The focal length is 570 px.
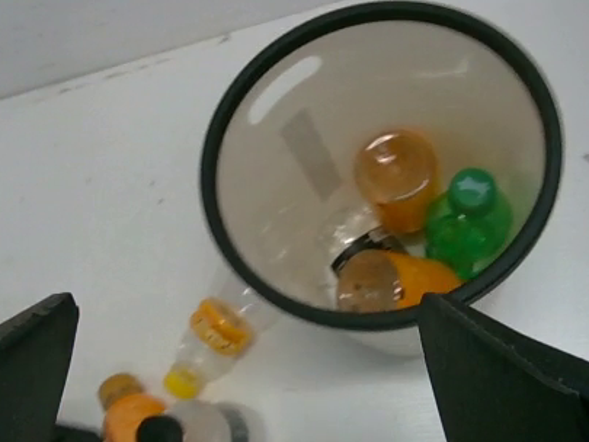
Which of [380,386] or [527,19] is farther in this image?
[527,19]

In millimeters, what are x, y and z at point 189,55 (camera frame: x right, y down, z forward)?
(-129, -203, 695)

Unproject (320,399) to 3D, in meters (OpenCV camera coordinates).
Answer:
(0.023, 0.159, 0.514)

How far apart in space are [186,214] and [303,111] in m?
0.261

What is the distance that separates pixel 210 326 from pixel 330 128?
21.0 cm

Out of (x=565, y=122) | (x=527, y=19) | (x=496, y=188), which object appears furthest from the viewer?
(x=527, y=19)

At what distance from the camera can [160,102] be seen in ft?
2.239

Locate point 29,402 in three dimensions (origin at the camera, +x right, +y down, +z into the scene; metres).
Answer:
(-0.055, 0.038, 0.115)

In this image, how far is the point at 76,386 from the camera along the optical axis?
1.912 feet

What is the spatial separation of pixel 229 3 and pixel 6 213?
37.5cm

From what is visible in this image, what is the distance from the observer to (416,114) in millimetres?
400

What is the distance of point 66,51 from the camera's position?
691 millimetres

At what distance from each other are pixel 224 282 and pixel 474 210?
288 millimetres

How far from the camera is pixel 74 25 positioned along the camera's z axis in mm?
651

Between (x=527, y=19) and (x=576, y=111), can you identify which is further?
(x=527, y=19)

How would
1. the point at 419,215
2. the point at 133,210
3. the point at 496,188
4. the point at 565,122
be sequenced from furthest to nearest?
the point at 133,210
the point at 565,122
the point at 419,215
the point at 496,188

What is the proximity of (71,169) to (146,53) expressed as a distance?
0.173 metres

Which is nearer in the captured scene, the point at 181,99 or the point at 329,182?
the point at 329,182

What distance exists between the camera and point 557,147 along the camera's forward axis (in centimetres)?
28.6

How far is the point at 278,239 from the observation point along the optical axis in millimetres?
438

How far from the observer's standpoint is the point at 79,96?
0.724 m

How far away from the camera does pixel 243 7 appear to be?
65.1cm

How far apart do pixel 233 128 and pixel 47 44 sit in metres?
0.440
